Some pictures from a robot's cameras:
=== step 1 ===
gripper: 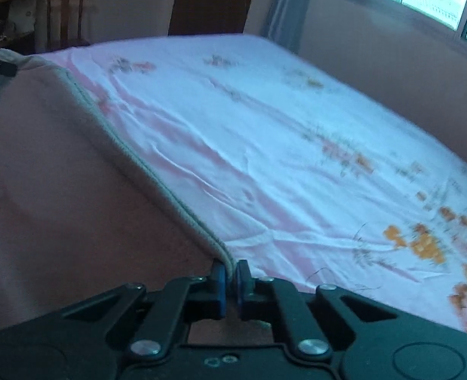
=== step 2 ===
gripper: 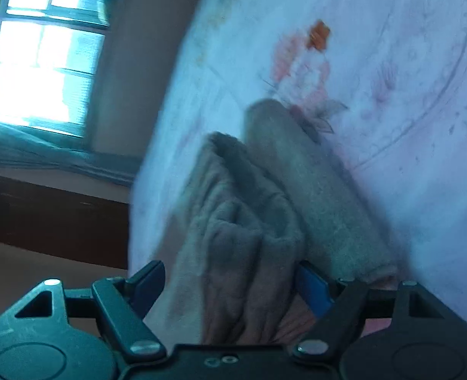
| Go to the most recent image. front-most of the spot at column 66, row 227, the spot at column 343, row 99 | spot at column 343, row 99 |
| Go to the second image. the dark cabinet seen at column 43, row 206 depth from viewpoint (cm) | 197.6 |
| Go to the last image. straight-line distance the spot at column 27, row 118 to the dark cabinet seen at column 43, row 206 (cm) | 73.4 |
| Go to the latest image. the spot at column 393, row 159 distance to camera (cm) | 12.9 |
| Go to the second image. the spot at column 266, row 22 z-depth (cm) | 32.8 |
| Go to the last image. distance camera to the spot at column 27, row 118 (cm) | 169.6 |
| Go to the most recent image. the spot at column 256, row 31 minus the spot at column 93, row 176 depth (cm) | -144.9 |
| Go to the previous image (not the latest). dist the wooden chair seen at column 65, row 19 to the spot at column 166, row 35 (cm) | 93.4 |
